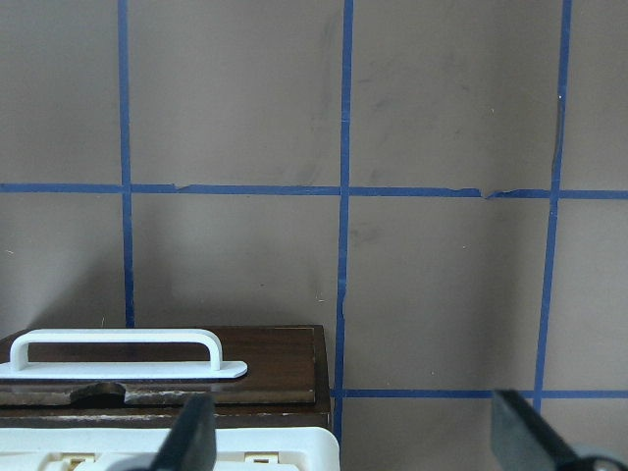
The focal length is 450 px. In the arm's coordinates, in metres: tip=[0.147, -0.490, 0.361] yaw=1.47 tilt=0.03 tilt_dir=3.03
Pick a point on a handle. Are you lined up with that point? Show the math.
Handle: at (18, 367)
Spot straight below the gripper: (327, 265)
Gap right in the picture ≈ -0.252 m
Gap up in the picture ≈ -0.056 m
Picture right, in the arm's axes = (cos(yaw), sin(yaw)) = (cos(1.47), sin(1.47)) = (0.101, 0.995)
Picture up, in the arm's axes = (-sin(yaw), cos(yaw)) = (-0.995, 0.101)
Move = gap right * picture right + gap up * picture up = -0.252 * (0.101, 0.995) + (-0.056) * (-0.995, 0.101) = (0.030, -0.256) m
Goal = tip + move = (0.147, -0.490) + (0.030, -0.256) = (0.177, -0.746) m
Distance to move = sqrt(0.030^2 + (-0.256)^2) = 0.258 m
Lined up (within 0.02 m)? 0.258 >= 0.02, so no
